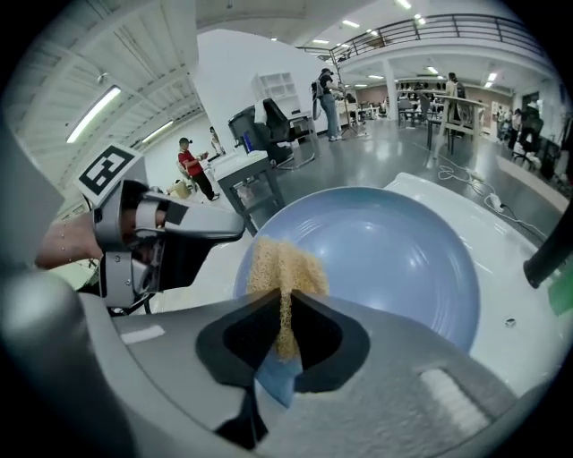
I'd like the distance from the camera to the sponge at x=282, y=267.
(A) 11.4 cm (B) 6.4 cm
(A)
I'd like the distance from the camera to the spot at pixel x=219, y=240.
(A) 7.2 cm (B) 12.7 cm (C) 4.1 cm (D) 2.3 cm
(B)
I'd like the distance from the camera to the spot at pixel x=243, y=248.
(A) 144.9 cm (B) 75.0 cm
(A)
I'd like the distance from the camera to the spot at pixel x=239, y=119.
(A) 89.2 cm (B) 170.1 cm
(B)
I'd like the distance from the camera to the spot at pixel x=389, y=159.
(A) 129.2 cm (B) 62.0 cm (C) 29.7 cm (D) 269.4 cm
(A)
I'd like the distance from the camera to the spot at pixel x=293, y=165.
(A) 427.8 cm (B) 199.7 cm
(B)
